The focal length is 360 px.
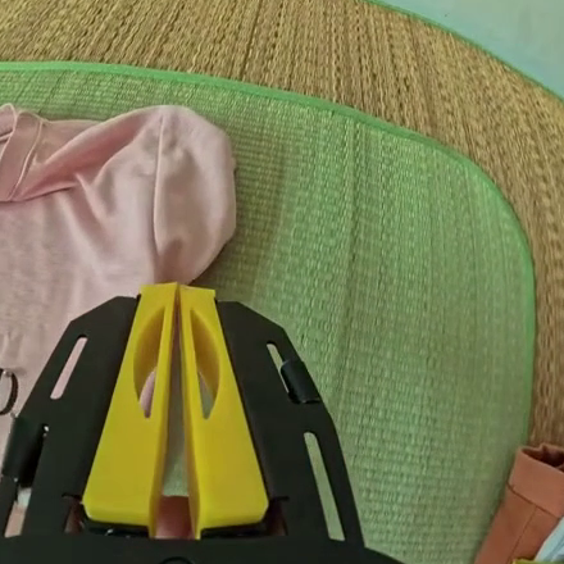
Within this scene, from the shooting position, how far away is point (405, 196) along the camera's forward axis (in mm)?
367

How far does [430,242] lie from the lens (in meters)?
0.35

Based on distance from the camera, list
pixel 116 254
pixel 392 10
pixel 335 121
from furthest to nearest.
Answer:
pixel 392 10 > pixel 335 121 > pixel 116 254

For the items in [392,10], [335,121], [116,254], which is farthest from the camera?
[392,10]

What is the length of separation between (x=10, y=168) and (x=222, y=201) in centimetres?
20.6

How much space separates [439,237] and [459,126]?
191 millimetres

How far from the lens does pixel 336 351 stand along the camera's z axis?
0.965 feet

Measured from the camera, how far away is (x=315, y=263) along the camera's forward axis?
31.4 centimetres

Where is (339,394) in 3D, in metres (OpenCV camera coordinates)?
(0.048, 0.088, 0.284)

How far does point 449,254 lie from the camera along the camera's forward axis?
0.36m

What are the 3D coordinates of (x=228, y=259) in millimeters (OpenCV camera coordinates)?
(-44, -19, 299)

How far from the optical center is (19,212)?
0.864 feet

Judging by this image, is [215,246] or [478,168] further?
[478,168]

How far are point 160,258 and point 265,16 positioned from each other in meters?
0.38

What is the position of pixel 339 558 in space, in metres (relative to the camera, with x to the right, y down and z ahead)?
(0.012, 0.044, 0.050)

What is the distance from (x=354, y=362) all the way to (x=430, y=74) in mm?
419

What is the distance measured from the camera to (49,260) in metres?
0.26

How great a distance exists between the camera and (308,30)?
42.9 cm

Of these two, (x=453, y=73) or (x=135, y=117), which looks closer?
(x=135, y=117)

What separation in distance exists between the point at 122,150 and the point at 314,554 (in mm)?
328

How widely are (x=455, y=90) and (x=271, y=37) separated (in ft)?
0.88

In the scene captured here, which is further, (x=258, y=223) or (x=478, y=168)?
(x=478, y=168)

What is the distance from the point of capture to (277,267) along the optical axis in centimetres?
30.5
